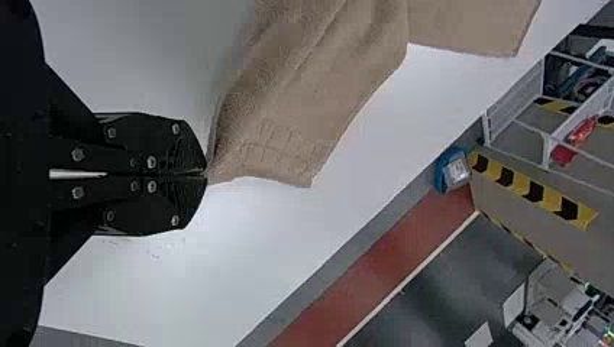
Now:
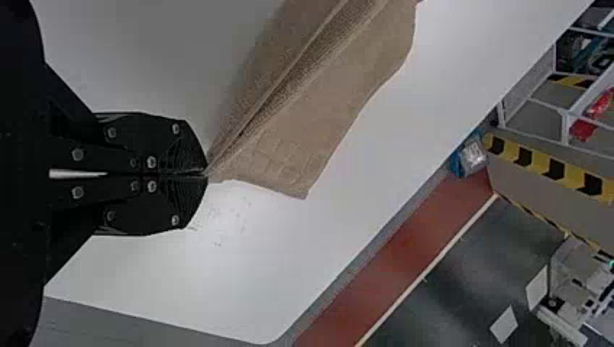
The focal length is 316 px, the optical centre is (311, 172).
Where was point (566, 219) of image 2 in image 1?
[543, 241]
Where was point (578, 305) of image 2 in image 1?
[552, 324]
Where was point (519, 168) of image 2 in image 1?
[500, 187]
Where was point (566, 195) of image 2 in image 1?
[544, 218]
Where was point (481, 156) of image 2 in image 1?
[464, 173]
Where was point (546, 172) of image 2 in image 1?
[526, 194]
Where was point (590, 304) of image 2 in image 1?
[563, 324]
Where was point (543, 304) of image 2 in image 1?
[519, 320]
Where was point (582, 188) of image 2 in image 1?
[559, 212]
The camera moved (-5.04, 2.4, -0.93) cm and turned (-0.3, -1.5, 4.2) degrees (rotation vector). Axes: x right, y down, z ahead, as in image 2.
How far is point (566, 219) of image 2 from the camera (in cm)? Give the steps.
In image 1: (543, 241)
Lens distortion: small
Without the rotation = (543, 241) rotated by (0.3, 1.5, -4.2) degrees = (560, 223)
Disparity in x = 560 - 566 = -6 px, too small to triangulate
Estimated depth: about 219.6 cm
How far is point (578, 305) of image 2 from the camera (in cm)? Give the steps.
In image 1: (552, 324)
Lens distortion: small
Without the rotation = (552, 324) rotated by (0.3, 1.5, -4.2) degrees = (575, 306)
Disparity in x = 575 - 578 = -3 px, too small to triangulate
Estimated depth: about 667.5 cm
